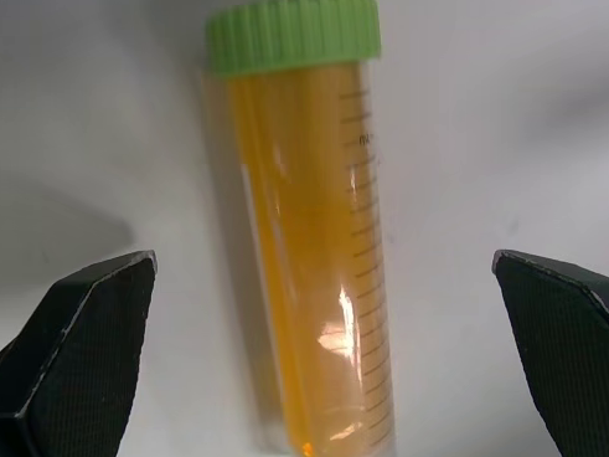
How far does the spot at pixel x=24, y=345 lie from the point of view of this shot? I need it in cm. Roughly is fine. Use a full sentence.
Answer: From the viewpoint of this photo, the spot at pixel x=24, y=345 is 6cm away.
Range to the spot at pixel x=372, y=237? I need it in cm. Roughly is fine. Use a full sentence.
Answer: The spot at pixel x=372, y=237 has a depth from the camera of 12cm.
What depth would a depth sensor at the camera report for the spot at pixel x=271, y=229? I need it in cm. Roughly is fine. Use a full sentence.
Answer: The spot at pixel x=271, y=229 has a depth from the camera of 11cm.
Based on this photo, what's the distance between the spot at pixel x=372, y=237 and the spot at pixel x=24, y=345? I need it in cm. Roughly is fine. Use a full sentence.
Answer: The Euclidean distance from the spot at pixel x=372, y=237 to the spot at pixel x=24, y=345 measures 8cm.
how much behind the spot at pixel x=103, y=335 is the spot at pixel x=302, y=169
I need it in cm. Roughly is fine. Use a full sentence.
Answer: The range offset of the spot at pixel x=302, y=169 beyond the spot at pixel x=103, y=335 is 3cm.
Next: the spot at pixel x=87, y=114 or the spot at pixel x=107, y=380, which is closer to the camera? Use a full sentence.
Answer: Of the two, the spot at pixel x=87, y=114 and the spot at pixel x=107, y=380, the one nearest the camera is the spot at pixel x=107, y=380.
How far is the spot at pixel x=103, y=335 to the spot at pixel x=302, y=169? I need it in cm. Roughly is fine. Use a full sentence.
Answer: The spot at pixel x=103, y=335 and the spot at pixel x=302, y=169 are 5cm apart.
